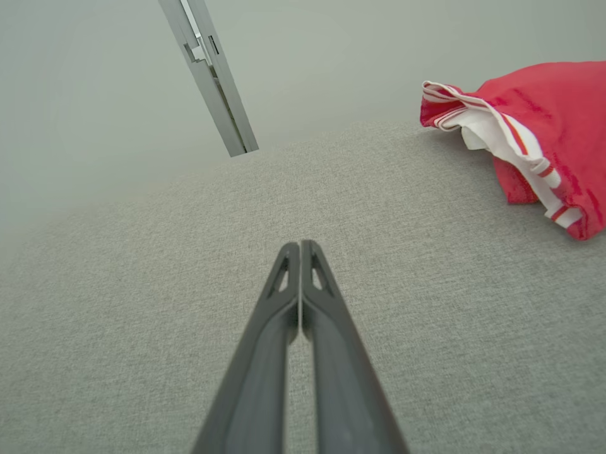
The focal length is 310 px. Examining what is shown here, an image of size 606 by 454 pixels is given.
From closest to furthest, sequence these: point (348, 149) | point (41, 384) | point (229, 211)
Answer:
point (41, 384) → point (229, 211) → point (348, 149)

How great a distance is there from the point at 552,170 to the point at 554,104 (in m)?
0.07

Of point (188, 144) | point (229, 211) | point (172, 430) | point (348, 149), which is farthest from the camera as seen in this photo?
point (188, 144)

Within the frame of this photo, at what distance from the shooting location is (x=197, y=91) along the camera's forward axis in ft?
2.19

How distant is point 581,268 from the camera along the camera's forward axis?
18.5 centimetres

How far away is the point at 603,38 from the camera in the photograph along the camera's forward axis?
642 mm

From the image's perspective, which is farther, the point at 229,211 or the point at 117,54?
the point at 117,54

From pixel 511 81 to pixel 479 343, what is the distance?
22.0 centimetres

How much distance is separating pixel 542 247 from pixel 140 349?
27.6 centimetres

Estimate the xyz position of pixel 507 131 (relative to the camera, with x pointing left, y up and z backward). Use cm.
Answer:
(-13.7, 6.4, -21.3)

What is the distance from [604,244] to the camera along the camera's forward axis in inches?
7.57

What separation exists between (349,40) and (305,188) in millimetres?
469

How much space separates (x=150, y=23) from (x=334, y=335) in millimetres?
731

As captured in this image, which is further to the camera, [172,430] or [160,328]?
[160,328]

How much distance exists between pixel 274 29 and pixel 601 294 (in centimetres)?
64.7

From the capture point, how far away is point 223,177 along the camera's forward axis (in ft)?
1.28

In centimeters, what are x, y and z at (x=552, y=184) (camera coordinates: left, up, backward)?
(-14.7, 2.5, -18.7)

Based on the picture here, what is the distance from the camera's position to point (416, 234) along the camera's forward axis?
0.23 meters

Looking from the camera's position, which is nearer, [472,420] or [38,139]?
[472,420]

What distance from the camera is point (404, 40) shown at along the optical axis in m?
0.63

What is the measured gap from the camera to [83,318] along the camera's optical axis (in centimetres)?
25.0

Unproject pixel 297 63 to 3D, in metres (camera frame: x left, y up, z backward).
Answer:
(0.012, 0.342, -0.646)

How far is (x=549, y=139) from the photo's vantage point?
0.20m
